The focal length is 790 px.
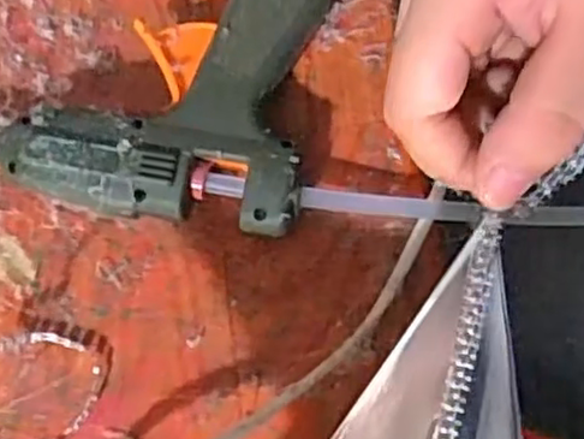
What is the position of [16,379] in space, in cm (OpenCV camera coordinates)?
(-10.0, 5.8, 29.9)

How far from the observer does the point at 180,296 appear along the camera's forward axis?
0.30 meters

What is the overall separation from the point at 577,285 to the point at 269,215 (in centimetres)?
19.9

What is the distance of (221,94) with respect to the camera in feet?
0.97

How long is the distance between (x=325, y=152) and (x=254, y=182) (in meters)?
0.04

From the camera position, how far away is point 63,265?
1.017ft

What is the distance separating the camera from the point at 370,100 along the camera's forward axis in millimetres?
318

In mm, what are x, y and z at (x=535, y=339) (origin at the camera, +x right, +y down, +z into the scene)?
(129, 64, 415)

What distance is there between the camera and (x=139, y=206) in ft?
0.95

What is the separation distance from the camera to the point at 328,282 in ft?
0.99

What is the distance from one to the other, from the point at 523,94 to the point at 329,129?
12.0 cm

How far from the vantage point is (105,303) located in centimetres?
30.6

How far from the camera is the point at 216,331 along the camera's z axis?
0.30 meters

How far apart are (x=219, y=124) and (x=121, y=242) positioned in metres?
0.06

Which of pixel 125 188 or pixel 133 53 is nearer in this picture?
pixel 125 188

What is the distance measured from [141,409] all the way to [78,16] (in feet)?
0.53

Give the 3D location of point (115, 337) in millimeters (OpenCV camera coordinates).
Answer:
(-65, 44, 302)

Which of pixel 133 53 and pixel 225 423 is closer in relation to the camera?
pixel 225 423

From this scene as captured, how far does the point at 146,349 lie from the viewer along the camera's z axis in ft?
0.99

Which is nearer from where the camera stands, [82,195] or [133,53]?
[82,195]

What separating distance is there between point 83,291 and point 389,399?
0.400 feet
